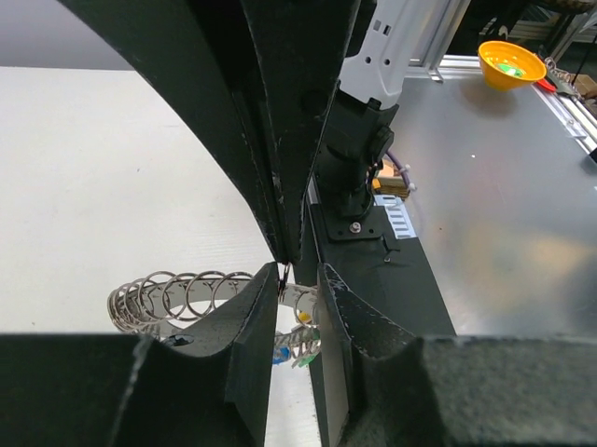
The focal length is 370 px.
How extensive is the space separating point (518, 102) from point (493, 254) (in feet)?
1.249

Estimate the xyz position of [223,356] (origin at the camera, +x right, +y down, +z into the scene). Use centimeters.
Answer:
(-1.3, 2.2, 6.3)

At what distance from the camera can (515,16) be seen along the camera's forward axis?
180.0 centimetres

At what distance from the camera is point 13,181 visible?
0.435m

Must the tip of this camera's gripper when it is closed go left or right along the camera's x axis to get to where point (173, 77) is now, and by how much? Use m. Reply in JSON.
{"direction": "left", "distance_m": 0.028}

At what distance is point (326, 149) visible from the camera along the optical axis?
0.441 m

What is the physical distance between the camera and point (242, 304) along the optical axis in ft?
0.329

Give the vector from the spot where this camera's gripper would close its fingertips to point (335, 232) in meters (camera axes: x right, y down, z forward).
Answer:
(0.044, -0.013, 0.296)

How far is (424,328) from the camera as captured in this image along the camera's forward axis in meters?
0.394

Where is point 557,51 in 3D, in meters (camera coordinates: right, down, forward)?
(1.466, -1.016, 2.068)

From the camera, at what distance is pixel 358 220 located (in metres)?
0.461

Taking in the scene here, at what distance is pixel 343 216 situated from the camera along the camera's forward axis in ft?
1.500

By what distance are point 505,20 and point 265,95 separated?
224.2 cm

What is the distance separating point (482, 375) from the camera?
0.032 m

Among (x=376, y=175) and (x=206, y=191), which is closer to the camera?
(x=206, y=191)

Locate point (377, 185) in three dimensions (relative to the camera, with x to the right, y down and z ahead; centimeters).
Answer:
(10.7, -6.1, 51.3)

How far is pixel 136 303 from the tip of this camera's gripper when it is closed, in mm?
91

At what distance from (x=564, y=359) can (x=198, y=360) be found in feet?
0.135

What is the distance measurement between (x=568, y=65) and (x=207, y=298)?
2843 mm

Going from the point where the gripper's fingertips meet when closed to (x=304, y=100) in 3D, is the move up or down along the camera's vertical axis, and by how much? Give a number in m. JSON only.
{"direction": "up", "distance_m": 0.050}

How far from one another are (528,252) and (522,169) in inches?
6.49

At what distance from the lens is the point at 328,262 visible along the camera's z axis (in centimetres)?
42.7

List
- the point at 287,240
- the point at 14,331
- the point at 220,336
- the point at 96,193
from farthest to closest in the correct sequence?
the point at 96,193, the point at 14,331, the point at 287,240, the point at 220,336

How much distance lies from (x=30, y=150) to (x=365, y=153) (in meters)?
0.424

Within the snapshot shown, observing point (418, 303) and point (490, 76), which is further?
point (490, 76)

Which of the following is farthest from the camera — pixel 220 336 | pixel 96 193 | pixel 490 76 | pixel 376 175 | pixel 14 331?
pixel 490 76

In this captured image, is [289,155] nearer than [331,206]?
Yes
